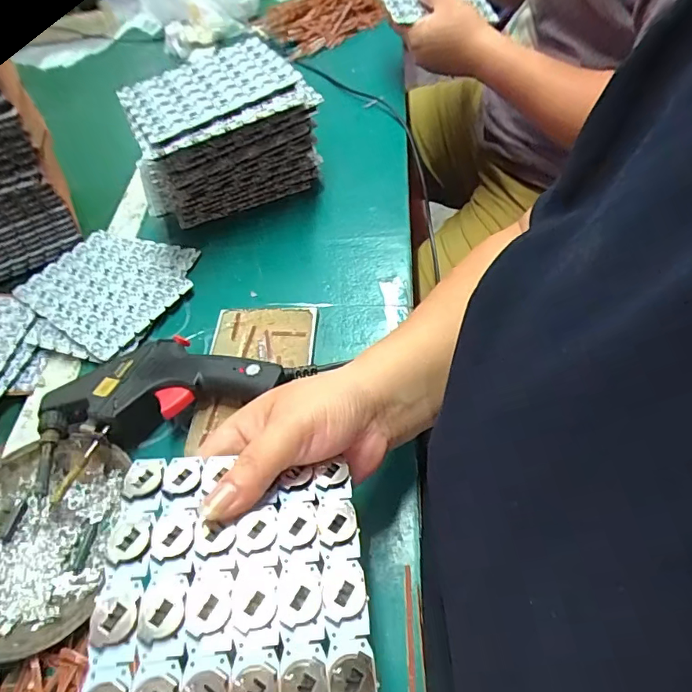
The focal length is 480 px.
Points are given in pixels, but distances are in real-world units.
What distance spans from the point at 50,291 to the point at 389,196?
1.183 ft

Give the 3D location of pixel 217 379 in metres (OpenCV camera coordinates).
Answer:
(-0.098, 0.026, 0.368)

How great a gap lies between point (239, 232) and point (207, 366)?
194 millimetres

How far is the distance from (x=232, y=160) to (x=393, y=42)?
447 millimetres

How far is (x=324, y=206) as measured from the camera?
527 mm

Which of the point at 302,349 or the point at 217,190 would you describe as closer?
the point at 302,349

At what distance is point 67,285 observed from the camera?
480 millimetres

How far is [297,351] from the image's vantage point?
40.9cm

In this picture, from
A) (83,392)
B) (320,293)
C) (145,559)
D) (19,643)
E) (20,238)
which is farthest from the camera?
(20,238)

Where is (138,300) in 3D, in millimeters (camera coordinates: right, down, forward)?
(-197, -43, 460)

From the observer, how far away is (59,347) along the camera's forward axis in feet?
1.450

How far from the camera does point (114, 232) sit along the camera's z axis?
54.4 cm

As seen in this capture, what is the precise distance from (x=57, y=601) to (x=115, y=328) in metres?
0.221

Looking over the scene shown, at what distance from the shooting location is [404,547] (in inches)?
12.54

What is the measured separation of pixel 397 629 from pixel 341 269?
12.00 inches

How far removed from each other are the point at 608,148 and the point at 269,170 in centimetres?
36.6

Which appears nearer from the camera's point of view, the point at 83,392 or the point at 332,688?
the point at 332,688

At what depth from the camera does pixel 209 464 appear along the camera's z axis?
0.792ft

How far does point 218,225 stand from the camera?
0.524 meters

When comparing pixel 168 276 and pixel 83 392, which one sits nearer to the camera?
pixel 83 392

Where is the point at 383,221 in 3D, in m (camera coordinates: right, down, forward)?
(0.039, -0.130, 0.502)

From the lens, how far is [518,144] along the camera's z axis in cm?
66.1

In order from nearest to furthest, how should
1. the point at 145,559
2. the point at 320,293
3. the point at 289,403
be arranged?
the point at 145,559 < the point at 289,403 < the point at 320,293
